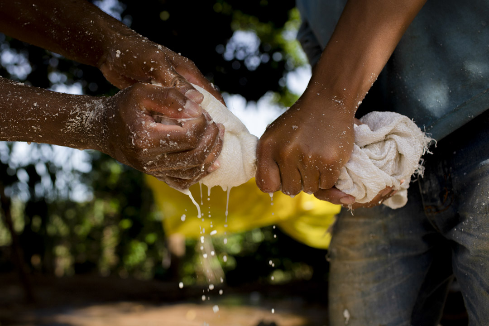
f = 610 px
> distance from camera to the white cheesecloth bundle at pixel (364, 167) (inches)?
Around 23.7 in.
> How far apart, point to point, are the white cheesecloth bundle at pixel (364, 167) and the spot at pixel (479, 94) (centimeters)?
Around 12.9 cm.
